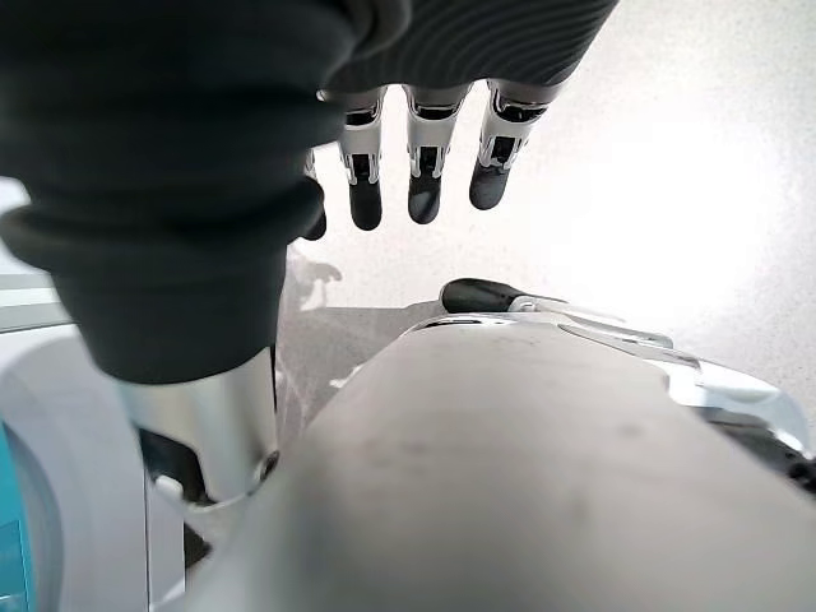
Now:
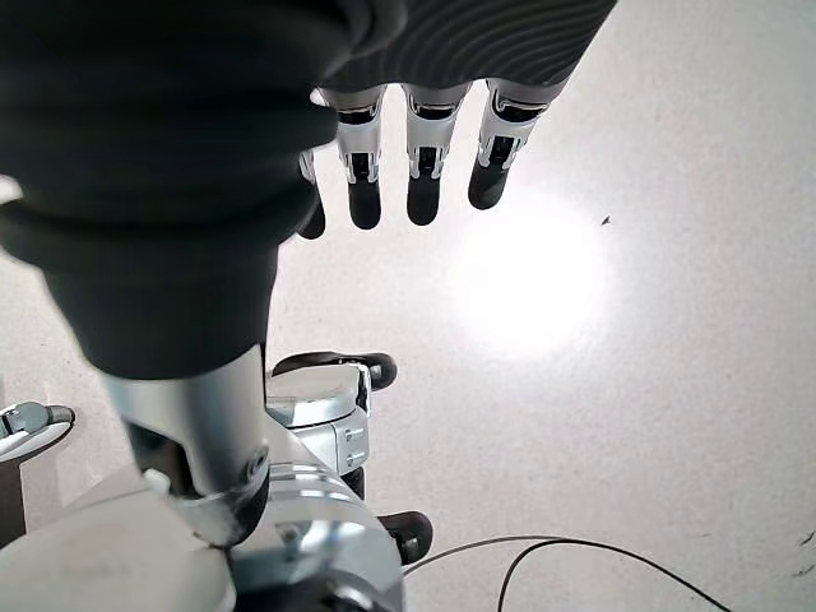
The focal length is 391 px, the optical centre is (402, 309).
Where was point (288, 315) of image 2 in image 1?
[466, 231]
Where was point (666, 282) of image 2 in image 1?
out of view
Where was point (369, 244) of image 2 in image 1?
[578, 173]
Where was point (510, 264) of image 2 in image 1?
[745, 239]
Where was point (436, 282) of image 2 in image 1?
[644, 237]
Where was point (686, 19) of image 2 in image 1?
out of view
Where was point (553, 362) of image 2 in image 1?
[750, 362]
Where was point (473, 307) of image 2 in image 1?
[678, 277]
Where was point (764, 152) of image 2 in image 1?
out of view
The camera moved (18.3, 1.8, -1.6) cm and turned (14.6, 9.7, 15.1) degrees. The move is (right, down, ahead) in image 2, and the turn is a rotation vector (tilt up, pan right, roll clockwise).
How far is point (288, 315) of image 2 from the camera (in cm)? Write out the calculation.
Same point in image 1: (466, 231)
Lens distortion: small
Corrected for the turn = (466, 231) rotated by (-14.6, -9.7, -15.1) degrees = (390, 326)
Parallax in x = 390 - 288 = 102 px
Pixels from centre = 390 - 402 = -12 px
Depth = (focal length · move right - pixels from centre · move ahead) / parallax = (391 · 18.3 - (-12) · (-1.6)) / 102 = (7155.3 - 19.2) / 102 = 7136.1 / 102 = 70.0 cm
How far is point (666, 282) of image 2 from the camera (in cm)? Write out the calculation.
Same point in image 1: out of view, so can't triangulate
Depth ≈ 64.9 cm
